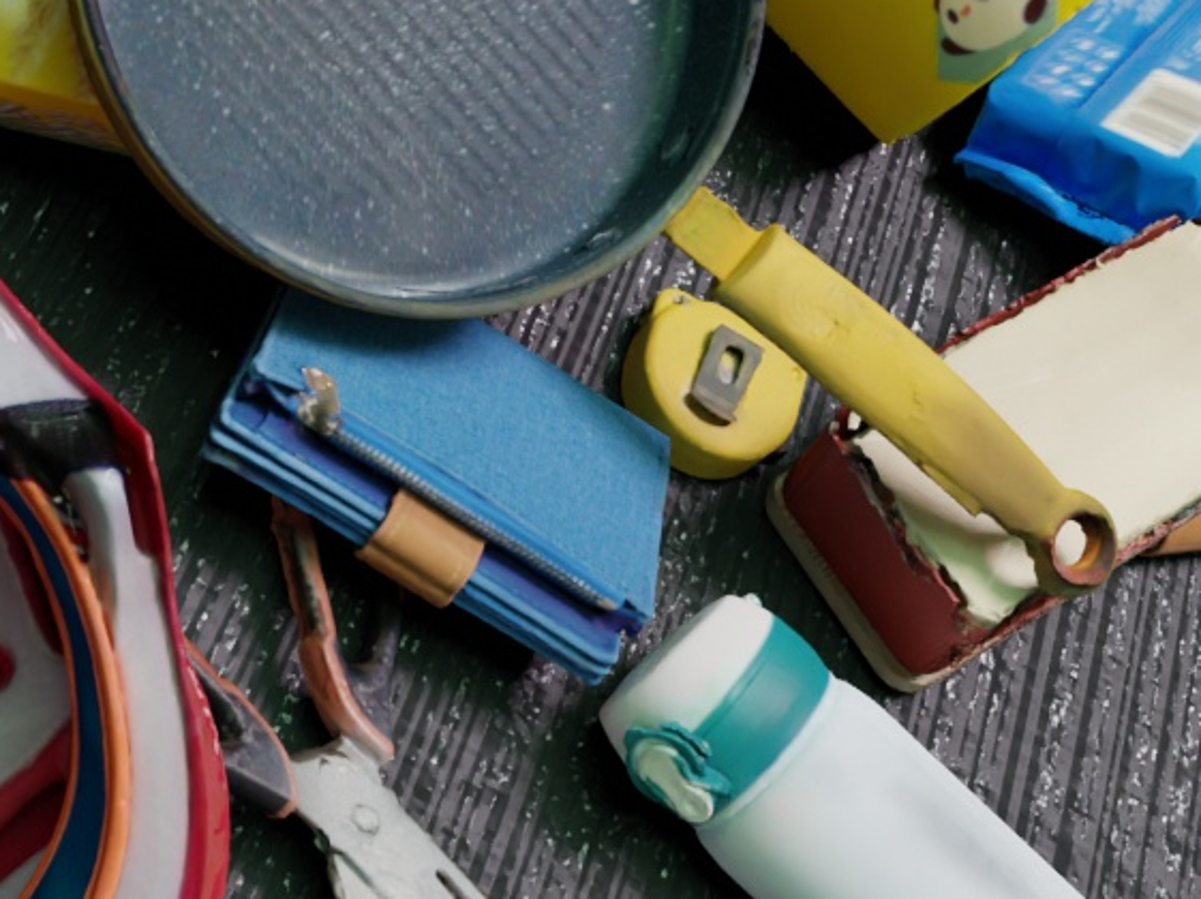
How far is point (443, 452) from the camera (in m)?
0.545
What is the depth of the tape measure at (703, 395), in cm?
63.0
